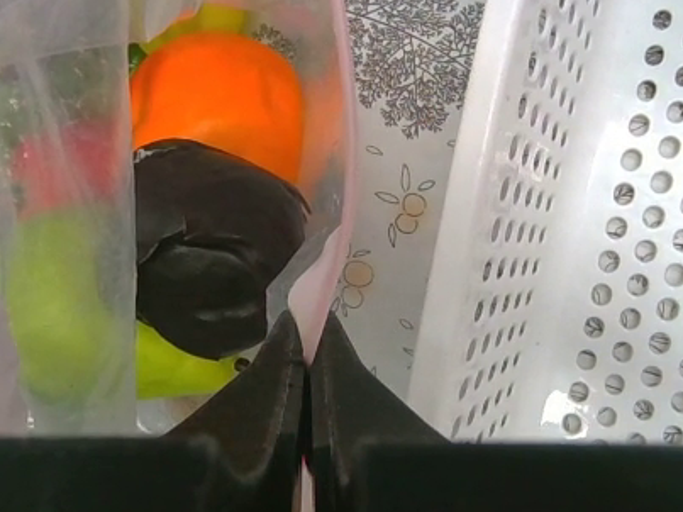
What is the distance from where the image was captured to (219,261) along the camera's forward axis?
19.3cm

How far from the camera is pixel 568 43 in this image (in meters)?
0.204

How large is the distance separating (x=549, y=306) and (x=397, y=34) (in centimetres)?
12.0

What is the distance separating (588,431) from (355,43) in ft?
0.568

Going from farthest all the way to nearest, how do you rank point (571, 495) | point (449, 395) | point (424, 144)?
1. point (424, 144)
2. point (449, 395)
3. point (571, 495)

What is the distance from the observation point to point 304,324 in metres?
0.132

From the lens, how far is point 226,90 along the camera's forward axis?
22.2 centimetres

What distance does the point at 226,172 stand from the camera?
20.3 centimetres

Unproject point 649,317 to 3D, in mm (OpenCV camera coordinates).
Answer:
(105, 21, 230)

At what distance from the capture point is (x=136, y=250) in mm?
198

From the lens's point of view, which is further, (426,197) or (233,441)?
(426,197)

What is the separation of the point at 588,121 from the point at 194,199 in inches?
5.37

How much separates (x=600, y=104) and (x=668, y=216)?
1.74 inches

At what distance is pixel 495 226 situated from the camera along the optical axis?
7.41 inches

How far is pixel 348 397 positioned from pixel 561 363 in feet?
0.549

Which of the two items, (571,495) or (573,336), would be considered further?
(573,336)

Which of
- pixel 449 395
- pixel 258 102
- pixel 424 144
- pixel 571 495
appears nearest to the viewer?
pixel 571 495

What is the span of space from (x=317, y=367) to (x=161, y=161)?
11.7 cm

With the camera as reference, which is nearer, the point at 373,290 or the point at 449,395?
the point at 449,395

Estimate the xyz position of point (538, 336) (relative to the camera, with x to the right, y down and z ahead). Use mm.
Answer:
(70, 29, 240)

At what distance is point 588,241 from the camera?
0.776ft

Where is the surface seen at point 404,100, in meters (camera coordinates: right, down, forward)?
(0.025, -0.062, 0.265)

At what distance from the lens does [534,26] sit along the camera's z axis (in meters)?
0.175
